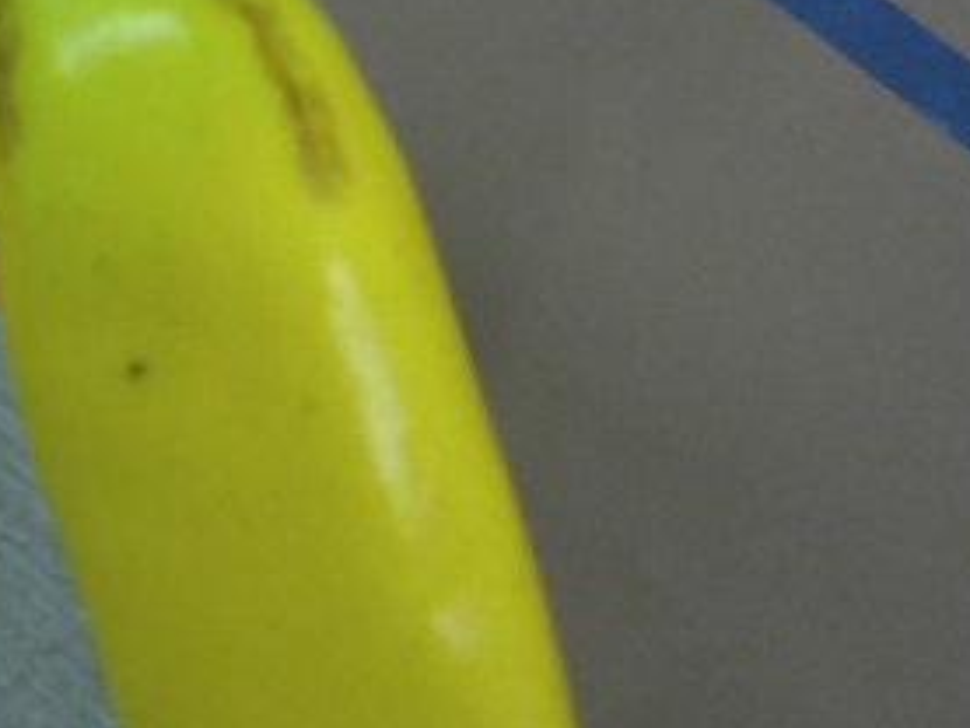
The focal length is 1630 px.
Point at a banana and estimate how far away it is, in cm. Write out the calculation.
Position in the image: (236, 351)
Opposite edges: (48, 490), (469, 371)
Size in the image = √((469 - 48)² + (490 - 371)²) = 437 px
Physical size ≈ 3.8 cm
Distance from the camera = focal length · physical size / size in the image = 1630 · 3.8 / 437 = 14.2 cm
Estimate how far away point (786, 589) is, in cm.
23.8
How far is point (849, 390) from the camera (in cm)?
23.6
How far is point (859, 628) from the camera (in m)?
0.235
